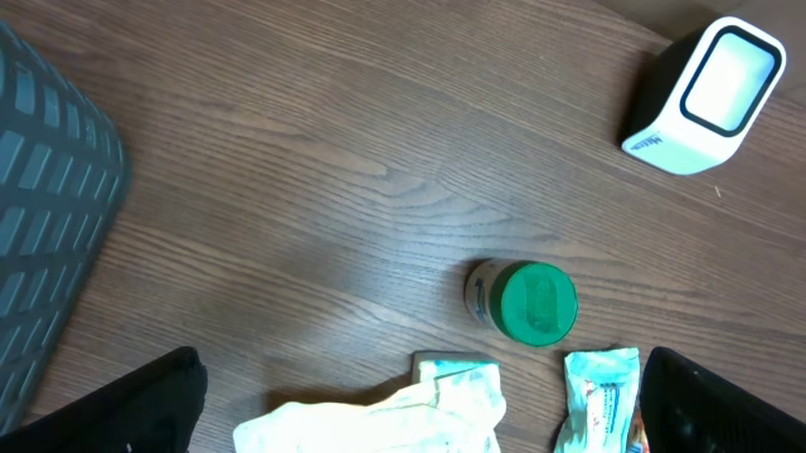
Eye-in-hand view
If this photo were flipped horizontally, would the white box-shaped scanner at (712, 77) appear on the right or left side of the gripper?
left
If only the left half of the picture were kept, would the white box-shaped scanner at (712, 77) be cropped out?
yes
